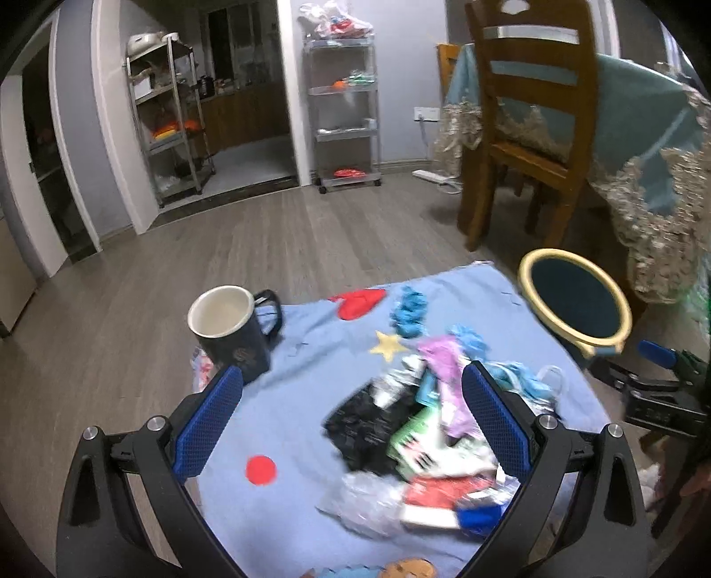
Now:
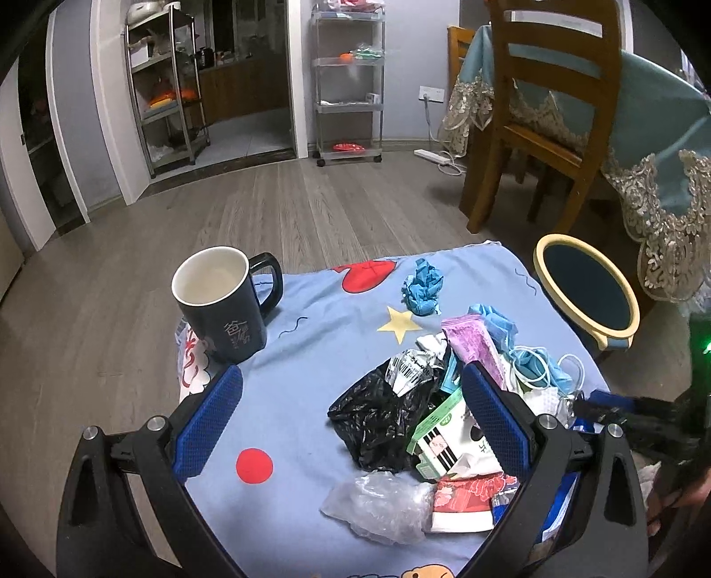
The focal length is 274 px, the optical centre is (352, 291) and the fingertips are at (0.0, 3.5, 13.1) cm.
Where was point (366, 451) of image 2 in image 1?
[354, 456]
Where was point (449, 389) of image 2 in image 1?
[426, 402]
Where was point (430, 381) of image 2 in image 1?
[408, 396]
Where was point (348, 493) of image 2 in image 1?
[338, 490]
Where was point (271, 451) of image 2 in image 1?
[275, 458]
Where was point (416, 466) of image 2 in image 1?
[395, 468]
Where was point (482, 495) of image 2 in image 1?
[450, 495]
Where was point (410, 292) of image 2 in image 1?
[397, 317]
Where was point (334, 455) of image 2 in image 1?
[329, 459]
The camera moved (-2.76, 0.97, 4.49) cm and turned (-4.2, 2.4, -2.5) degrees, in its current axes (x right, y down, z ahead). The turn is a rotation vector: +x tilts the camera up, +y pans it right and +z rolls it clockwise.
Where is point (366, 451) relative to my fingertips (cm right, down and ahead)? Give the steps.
Match in image 1: (354, 456)
Lens distortion: too large to triangulate
Depth by eye ≈ 19.2 cm
Right of the camera ≈ 1.1 cm
Down from the camera ≈ 12.8 cm
Offset = (right, down, depth) − fingertips = (1.1, 12.8, 19.2) − (0.0, 3.5, 13.1) = (1.1, 9.3, 6.1) cm
Between the fingers? no
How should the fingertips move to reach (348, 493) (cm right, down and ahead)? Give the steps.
Match in image 1: (338, 490)
Lens distortion: too large to triangulate
Depth by eye ≈ 16.5 cm
Right of the camera ≈ -0.3 cm
Down from the camera ≈ 15.2 cm
Offset = (right, down, depth) − fingertips = (-0.3, 15.2, 16.5) − (0.0, 3.5, 13.1) = (-0.3, 11.7, 3.4) cm
Between the fingers? no
